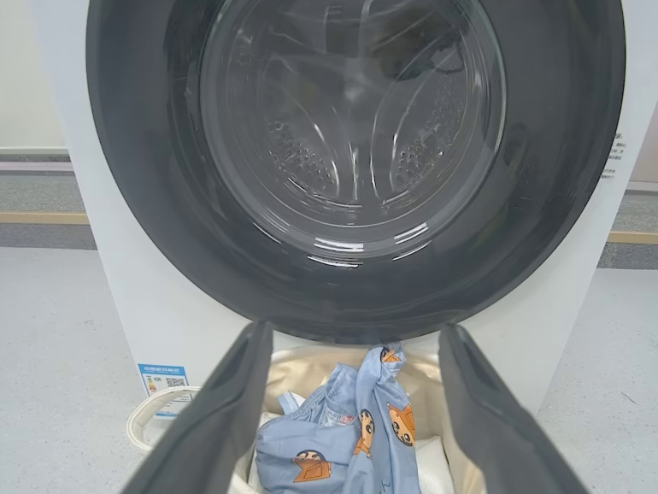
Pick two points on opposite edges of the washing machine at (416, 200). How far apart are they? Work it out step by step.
Physical size ≈ 59.0 cm
Edge pixels: (84, 200), (619, 200)
Size in pixels = 619 - 84 = 535 px
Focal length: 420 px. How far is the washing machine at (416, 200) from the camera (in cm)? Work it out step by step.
Depth = focal length × physical size / size in pixels = 420 × 59.0 / 535 = 46.3 cm
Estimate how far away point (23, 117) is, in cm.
127.9
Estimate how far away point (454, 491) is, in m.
0.503
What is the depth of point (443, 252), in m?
0.459
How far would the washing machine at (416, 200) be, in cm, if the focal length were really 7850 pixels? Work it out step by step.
Depth = focal length × physical size / size in pixels = 7850 × 59.0 / 535 = 865.7 cm
